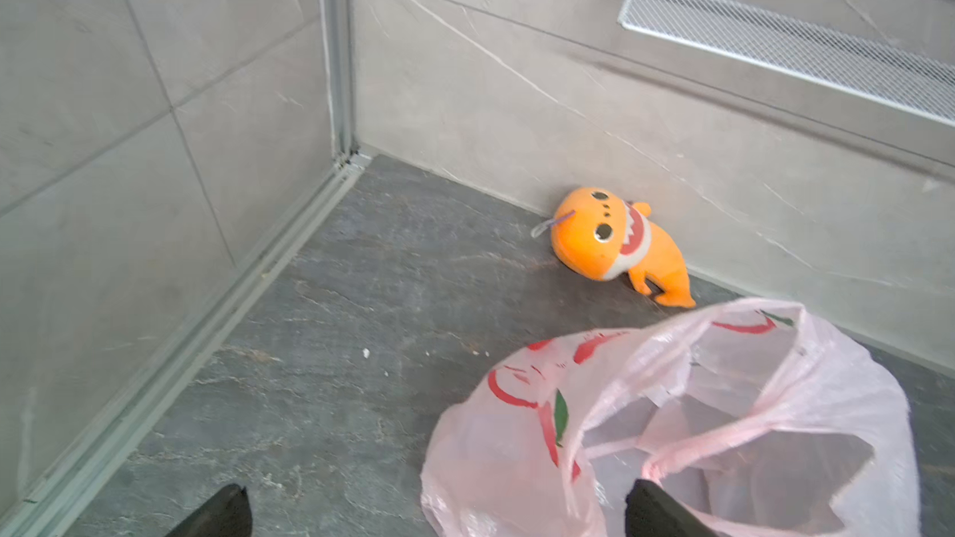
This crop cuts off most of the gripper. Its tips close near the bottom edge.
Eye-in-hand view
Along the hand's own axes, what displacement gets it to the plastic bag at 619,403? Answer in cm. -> 11.4cm to the right; 7.5cm down; 12.3cm forward
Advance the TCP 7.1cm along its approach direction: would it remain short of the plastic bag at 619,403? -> yes
